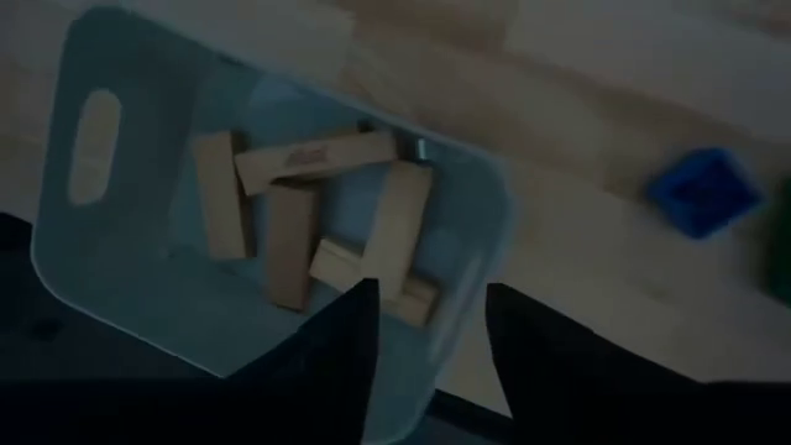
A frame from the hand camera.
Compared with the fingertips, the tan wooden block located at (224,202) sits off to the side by 11.4 centimetres to the left.
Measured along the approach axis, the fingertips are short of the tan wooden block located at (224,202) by 13.0 centimetres.
